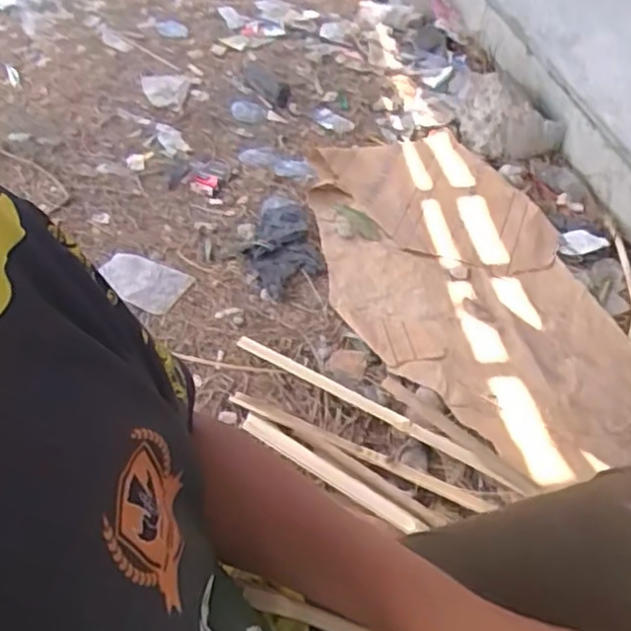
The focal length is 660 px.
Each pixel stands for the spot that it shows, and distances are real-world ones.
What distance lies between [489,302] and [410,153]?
0.536 meters

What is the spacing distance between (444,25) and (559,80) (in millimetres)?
666

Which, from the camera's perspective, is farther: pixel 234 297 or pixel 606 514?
pixel 234 297

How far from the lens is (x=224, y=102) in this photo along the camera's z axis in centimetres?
169.6

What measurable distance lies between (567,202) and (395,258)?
0.501 m

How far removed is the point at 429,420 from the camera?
1046 mm

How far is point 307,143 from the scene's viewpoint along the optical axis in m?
1.626

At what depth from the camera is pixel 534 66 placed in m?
1.849

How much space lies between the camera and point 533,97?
73.94 inches

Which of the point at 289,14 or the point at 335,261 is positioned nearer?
the point at 335,261

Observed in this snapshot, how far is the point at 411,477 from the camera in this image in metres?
0.968

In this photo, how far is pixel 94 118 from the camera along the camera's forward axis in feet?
5.151

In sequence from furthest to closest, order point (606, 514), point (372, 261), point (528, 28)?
point (528, 28), point (372, 261), point (606, 514)

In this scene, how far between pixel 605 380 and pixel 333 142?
2.842ft

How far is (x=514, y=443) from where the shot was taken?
1.028 meters

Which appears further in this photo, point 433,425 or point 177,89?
point 177,89

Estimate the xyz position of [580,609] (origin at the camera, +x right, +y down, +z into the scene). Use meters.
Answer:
(0.169, 0.188, 0.420)

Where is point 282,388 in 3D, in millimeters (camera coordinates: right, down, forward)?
(-55, 121, 1088)

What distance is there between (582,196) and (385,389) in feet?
2.829

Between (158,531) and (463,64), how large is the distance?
209.5 centimetres

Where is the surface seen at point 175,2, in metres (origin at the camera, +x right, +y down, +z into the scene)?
(-0.430, -0.965, 2.029)

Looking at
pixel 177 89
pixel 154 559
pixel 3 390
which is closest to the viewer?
pixel 3 390

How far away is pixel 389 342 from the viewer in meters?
1.176
